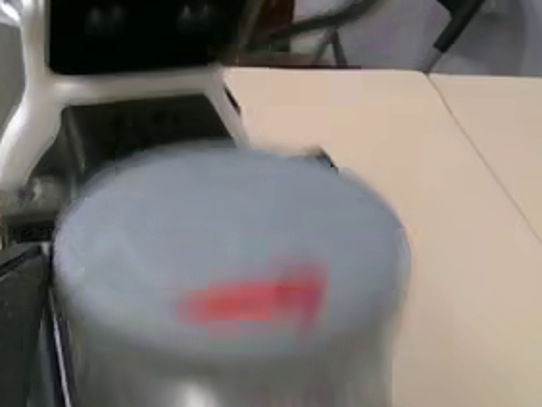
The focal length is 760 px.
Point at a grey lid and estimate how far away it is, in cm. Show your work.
Pixel: (202, 254)
Opposite edges: (56, 255), (406, 255)
Size in the image = 406 - 56 = 350 px
True size ≈ 4.5 cm
Depth = focal length · true size / size in the image = 760 · 4.5 / 350 = 9.8 cm
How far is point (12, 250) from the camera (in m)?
0.09
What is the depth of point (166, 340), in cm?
8.6
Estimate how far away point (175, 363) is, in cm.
8.6
